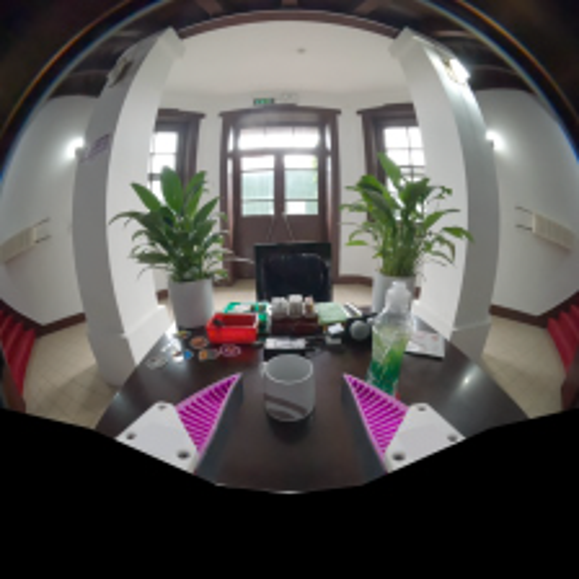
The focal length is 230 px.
**Question:** Can you see a dark chair?
**Answer:** yes

**Question:** If you measured straight from the spot at pixel x=200, y=277 to the spot at pixel x=308, y=200 with a ruler, what would you get in meters? Number only.
**Answer:** 3.260

**Question:** How far back from the lens is the spot at pixel x=319, y=407 in meters? Number only.
**Answer:** 0.379

